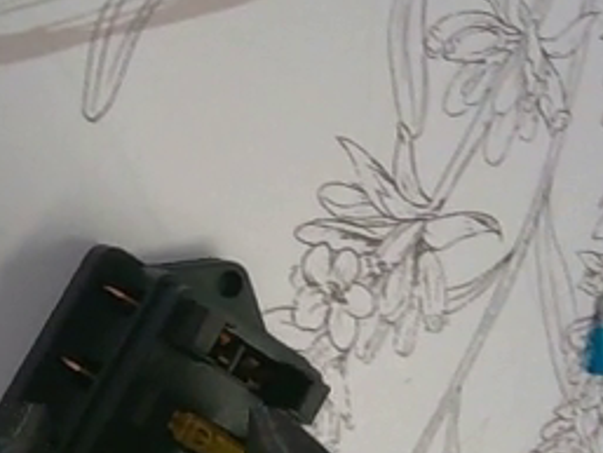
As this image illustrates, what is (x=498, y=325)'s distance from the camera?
0.230 m

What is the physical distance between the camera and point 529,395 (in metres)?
0.236

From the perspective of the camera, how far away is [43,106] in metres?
0.168

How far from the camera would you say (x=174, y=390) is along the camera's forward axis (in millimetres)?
149

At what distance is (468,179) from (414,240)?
21 millimetres

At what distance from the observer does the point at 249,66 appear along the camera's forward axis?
0.629ft

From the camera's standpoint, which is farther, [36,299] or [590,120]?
[590,120]

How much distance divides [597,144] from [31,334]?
15.2cm

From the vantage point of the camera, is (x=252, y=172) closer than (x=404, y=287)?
Yes

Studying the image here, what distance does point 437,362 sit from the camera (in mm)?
220

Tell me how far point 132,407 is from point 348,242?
0.075 m

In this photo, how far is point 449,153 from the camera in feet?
0.723

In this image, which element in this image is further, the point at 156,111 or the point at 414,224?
the point at 414,224

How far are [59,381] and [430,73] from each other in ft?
0.367

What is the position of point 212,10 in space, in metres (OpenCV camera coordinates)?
(-0.018, -0.043, 0.187)

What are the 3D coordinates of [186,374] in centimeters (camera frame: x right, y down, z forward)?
(-1.9, 2.5, 15.1)

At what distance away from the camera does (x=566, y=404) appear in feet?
0.798

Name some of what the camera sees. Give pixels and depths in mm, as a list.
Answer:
- yellow fuse [209, 440]: 148 mm
- fuse box [151, 451]: 146 mm
